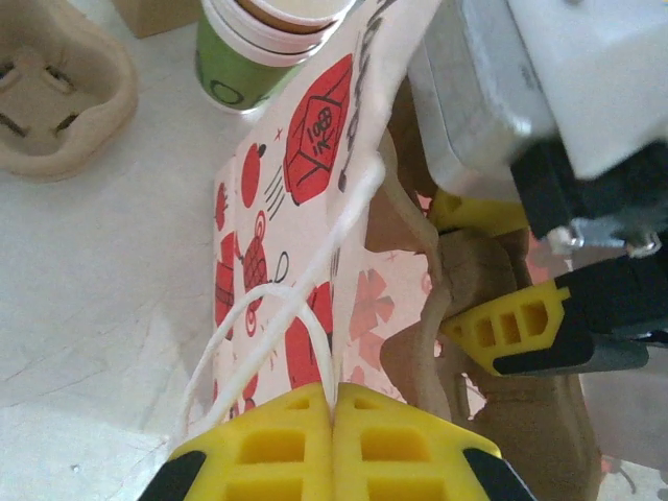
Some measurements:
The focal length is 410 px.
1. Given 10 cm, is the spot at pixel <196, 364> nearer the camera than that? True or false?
false
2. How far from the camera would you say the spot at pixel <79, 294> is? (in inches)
approximately 11 in
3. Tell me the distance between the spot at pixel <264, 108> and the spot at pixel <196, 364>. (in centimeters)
approximately 22 cm
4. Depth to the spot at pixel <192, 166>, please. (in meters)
approximately 0.33 m
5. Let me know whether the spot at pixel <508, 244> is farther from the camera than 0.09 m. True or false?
true
